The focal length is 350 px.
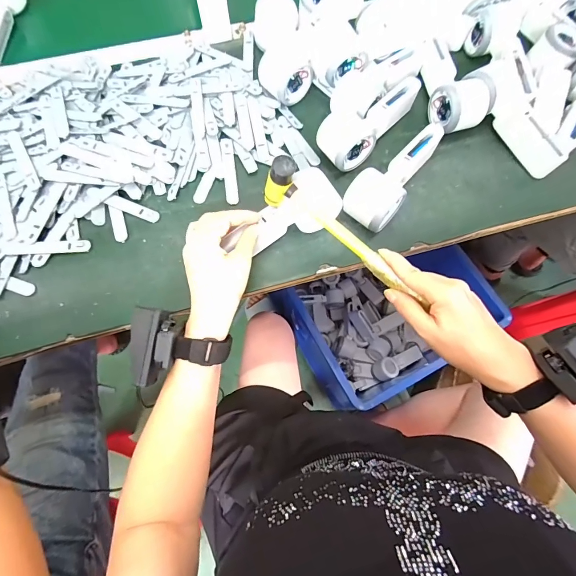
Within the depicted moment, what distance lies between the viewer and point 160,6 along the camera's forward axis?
2.131 feet

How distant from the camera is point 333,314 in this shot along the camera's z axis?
1086 mm

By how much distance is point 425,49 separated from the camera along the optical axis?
0.501 metres

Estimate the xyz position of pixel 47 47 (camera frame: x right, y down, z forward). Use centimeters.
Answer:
(-42.8, -42.9, 62.2)

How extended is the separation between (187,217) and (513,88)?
1.561 ft

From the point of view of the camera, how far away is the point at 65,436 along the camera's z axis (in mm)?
531

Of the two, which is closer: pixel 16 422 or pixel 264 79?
pixel 264 79

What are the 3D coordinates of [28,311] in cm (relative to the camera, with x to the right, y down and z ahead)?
(-29.2, 2.6, 39.3)

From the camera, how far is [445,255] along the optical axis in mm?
841

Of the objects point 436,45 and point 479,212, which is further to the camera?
point 436,45

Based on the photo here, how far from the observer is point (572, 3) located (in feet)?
1.738

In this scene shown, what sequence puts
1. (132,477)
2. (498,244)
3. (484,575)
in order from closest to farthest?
(484,575), (132,477), (498,244)

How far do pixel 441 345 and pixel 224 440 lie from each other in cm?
36.0

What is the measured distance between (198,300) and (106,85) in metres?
0.371

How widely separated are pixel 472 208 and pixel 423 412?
1.710 feet

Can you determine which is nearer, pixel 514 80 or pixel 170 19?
pixel 514 80

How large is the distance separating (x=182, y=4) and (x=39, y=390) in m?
0.728

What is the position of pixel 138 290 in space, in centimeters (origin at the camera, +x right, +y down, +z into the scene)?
(-17.4, 0.2, 40.5)

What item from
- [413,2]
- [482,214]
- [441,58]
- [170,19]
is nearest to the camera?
[482,214]

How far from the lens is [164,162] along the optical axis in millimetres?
445

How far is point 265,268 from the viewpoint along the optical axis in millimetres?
413

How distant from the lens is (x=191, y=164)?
452 millimetres

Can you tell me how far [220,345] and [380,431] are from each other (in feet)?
0.991
